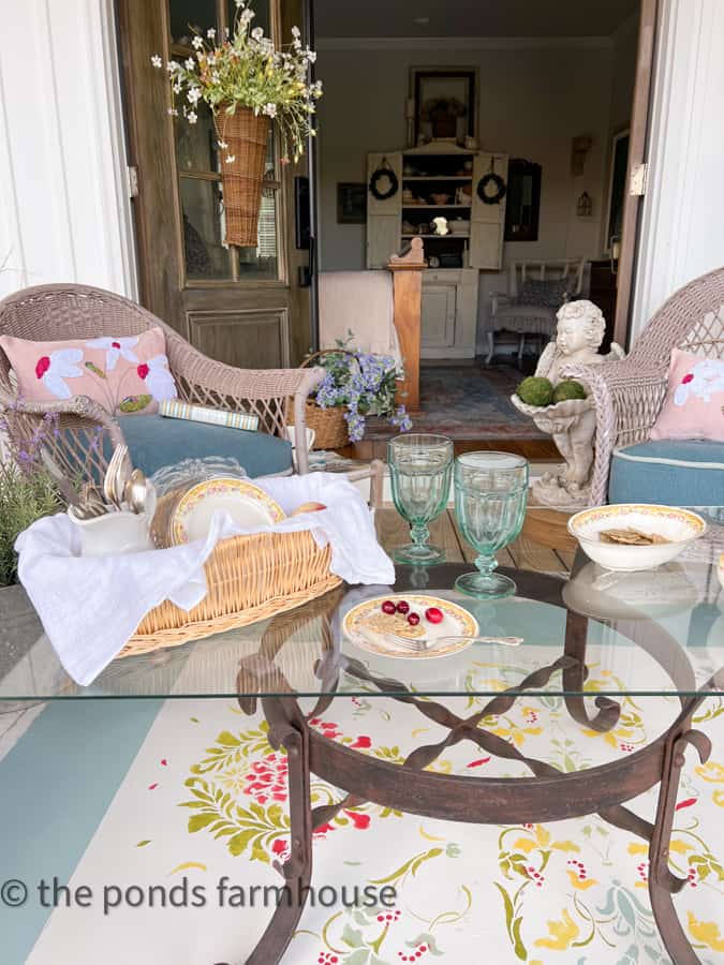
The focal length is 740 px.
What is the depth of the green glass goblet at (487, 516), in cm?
113.4
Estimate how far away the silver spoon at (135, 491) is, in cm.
102.1
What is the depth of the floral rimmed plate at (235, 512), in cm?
112.9
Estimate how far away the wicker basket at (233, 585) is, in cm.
100.2
